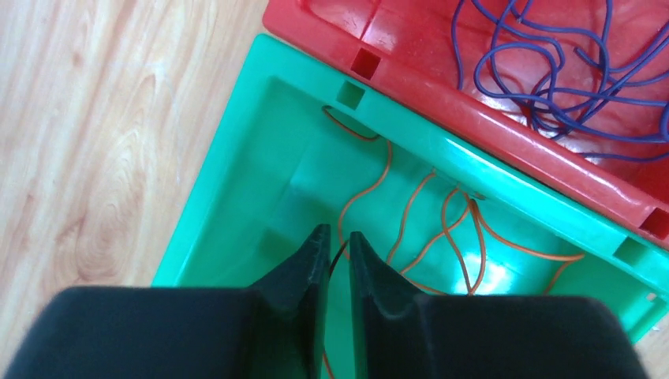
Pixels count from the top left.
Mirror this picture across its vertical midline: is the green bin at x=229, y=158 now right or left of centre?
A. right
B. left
A. right
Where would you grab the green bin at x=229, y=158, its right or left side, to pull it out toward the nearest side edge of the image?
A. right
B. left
B. left
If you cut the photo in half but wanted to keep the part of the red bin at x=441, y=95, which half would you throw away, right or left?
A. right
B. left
B. left
